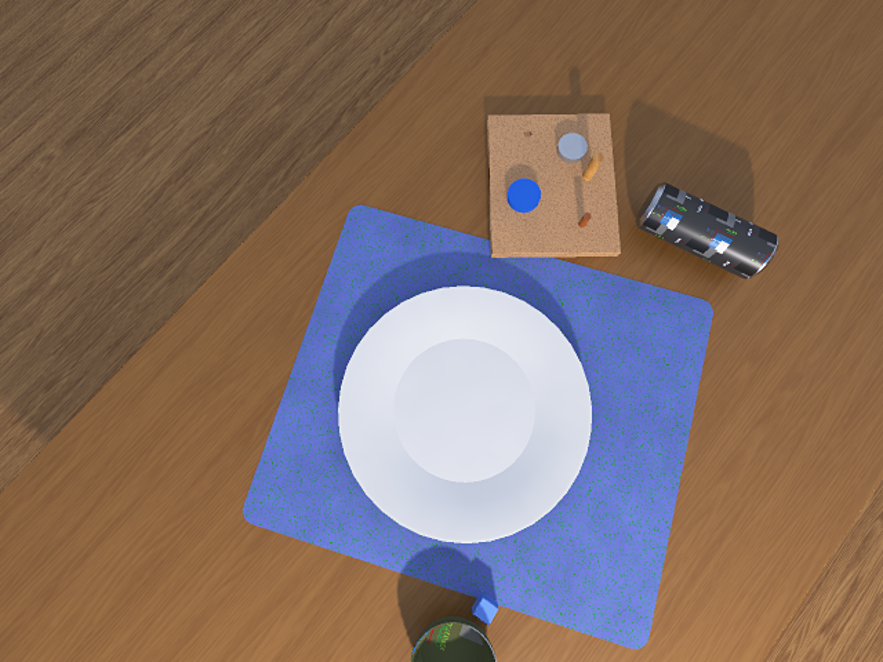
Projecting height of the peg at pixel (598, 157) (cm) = 3.9
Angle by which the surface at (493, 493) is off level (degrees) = 17
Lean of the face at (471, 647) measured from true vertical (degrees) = 90
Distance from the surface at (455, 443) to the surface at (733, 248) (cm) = 34.9
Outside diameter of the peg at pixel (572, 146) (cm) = 3.3
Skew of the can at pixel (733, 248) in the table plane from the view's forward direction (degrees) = 58
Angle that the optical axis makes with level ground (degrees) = 79
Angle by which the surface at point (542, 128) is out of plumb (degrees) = 90
